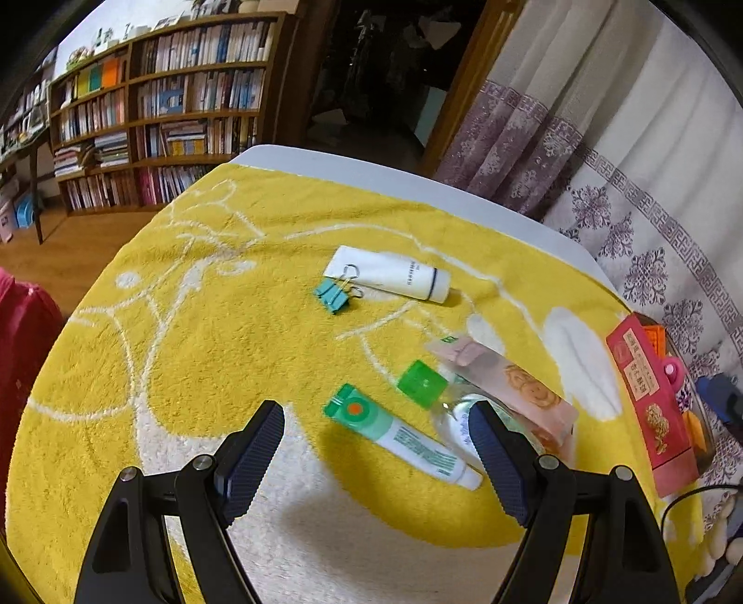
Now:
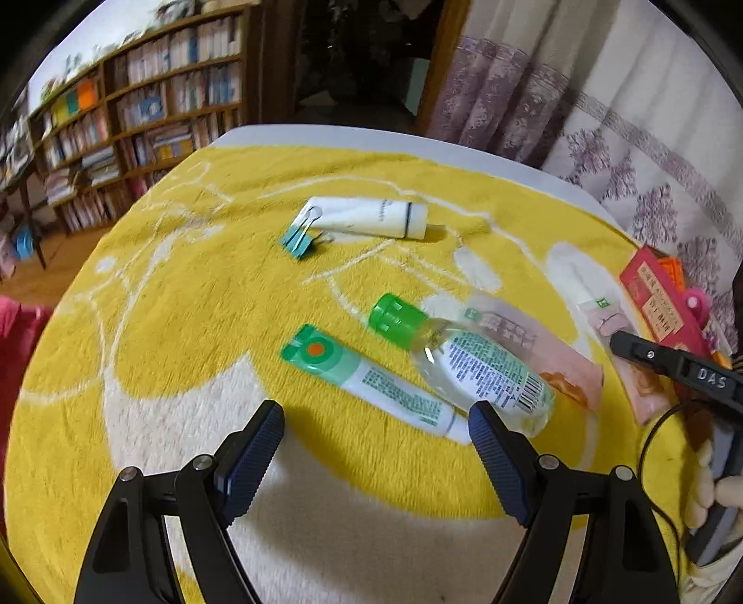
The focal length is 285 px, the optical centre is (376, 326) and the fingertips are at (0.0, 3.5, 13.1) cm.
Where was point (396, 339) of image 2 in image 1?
[420, 401]
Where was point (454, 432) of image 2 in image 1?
[464, 480]
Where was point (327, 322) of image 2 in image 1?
[361, 380]
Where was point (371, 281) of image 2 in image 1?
[397, 343]
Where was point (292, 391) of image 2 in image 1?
[332, 442]
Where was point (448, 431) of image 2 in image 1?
[459, 480]
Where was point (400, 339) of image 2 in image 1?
[424, 402]
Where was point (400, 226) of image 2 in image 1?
[424, 290]
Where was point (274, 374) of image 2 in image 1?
[315, 427]
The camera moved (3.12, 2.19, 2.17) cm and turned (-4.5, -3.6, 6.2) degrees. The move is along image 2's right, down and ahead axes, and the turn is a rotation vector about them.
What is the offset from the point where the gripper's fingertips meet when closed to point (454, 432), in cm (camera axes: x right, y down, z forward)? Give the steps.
Same point in image 1: (464, 480)
Lens distortion: too large to triangulate
Depth ≈ 11.9 cm
Right of the camera ≈ 3.5 cm
Down from the camera ≈ 4.8 cm
From the fingertips = (right, down, depth) - fingertips = (3.5, 4.8, 11.9) - (0.0, 3.5, 13.1) = (3.5, 1.3, -1.2) cm
Would closing now pinch that exact spot? maybe
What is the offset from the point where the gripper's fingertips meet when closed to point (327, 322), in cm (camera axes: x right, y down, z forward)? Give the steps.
Same point in image 1: (361, 380)
Lens distortion: small
Without the rotation = (361, 380) rotated by (4.5, 3.6, -6.2) degrees = (384, 357)
Parallax in x = 384 - 327 = 57 px
Pixels from centre = 384 - 376 = 8 px
Depth = (focal length · move right - pixels from centre · move ahead) / parallax = (285 · 3.12 - 8 · 2.17) / 57 = (889.2 - 17.36) / 57 = 871.84 / 57 = 15.3 cm
Right of the camera = (x - centre x) · depth / focal length = (327 - 376) · 15.3 / 285 = -2.6 cm
Down from the camera = (y - centre y) · depth / focal length = (322 - 326) · 15.3 / 285 = -0.2 cm
From the fingertips = (right, down, depth) - fingertips = (-2.6, -0.2, 15.3) - (0.0, 3.5, 13.1) = (-2.6, -3.7, 2.2) cm
Would closing now pinch that exact spot? no
